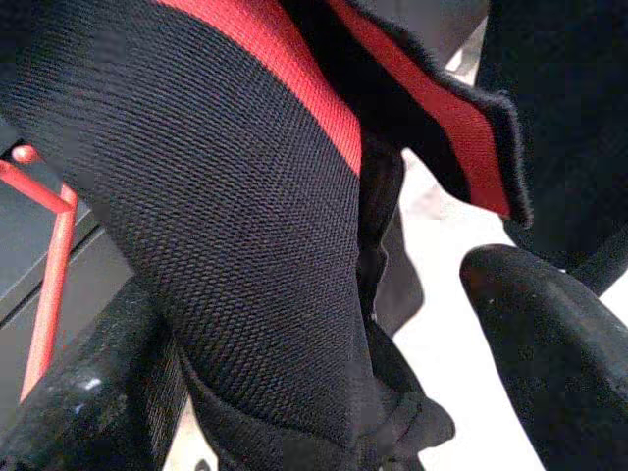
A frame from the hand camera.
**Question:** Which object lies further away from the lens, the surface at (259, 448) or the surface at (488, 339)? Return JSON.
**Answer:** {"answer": "surface at (488, 339)"}

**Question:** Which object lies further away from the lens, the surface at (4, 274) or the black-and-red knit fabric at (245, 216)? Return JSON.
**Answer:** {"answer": "surface at (4, 274)"}

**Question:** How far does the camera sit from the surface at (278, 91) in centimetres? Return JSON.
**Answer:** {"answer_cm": 6.1}

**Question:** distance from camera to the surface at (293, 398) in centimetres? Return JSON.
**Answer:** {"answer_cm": 6.4}

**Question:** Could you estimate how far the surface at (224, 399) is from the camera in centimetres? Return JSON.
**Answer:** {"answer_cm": 6.0}

